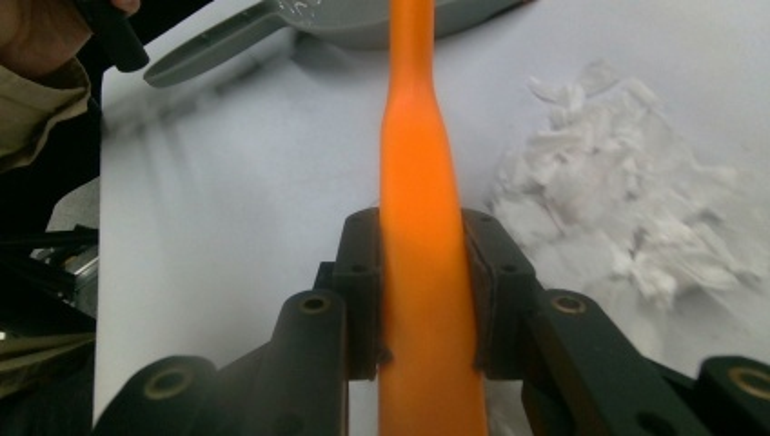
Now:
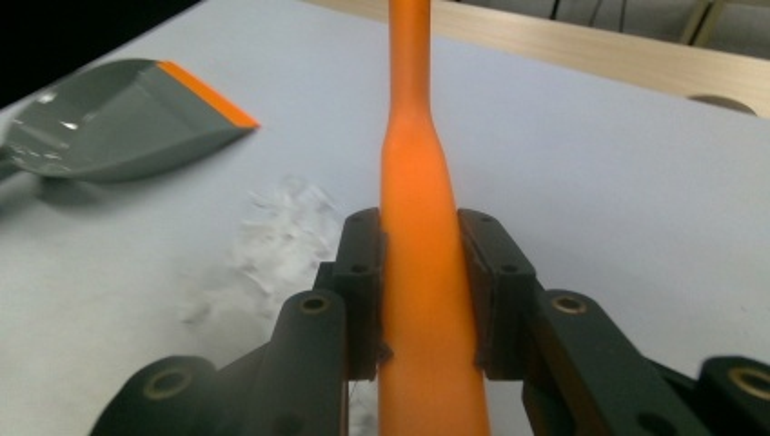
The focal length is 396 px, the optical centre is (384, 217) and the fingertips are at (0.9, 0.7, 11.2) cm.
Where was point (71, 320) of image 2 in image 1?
[319, 192]
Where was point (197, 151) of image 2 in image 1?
[461, 20]
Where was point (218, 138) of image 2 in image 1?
[489, 7]
